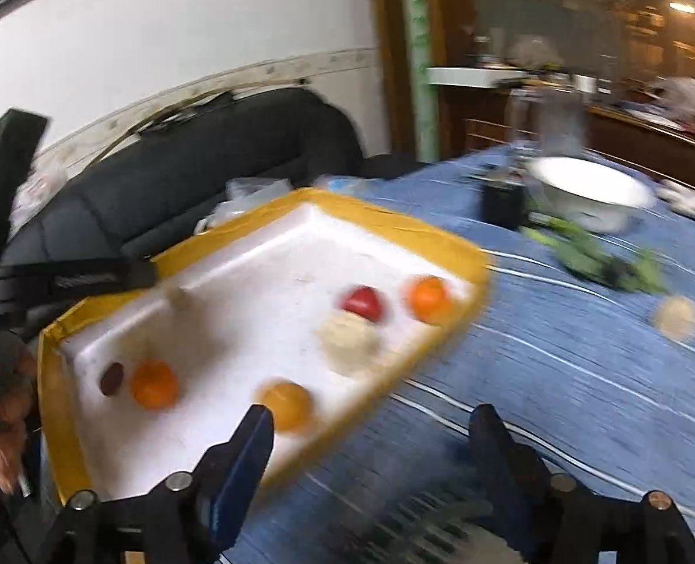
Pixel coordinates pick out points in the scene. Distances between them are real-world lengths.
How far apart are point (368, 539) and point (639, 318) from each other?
0.26m

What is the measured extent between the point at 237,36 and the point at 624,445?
140.9 cm

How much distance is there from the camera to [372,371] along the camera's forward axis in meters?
0.22

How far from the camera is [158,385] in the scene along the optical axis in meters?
0.20

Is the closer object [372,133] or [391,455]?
[391,455]

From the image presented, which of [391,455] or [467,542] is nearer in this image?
[467,542]

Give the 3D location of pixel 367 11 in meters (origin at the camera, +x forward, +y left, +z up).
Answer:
(1.263, -0.065, 1.214)

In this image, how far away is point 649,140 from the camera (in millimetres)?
566

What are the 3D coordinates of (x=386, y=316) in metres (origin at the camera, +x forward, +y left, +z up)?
(0.265, -0.029, -0.025)

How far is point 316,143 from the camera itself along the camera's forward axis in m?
1.12

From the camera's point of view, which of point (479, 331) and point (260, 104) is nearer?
point (479, 331)

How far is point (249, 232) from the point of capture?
1.157 ft

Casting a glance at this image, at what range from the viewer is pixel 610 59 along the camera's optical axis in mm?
644

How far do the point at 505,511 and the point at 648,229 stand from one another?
1.455 feet

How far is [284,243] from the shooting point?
0.37m

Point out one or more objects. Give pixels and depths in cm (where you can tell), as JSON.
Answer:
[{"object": "tablecloth", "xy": [607, 402], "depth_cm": 17.4}, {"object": "yellowish fruit", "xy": [287, 405], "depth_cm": 18.4}, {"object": "white bowl", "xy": [590, 193]}]

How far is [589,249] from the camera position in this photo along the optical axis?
0.27 m

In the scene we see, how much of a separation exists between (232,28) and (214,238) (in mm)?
1113
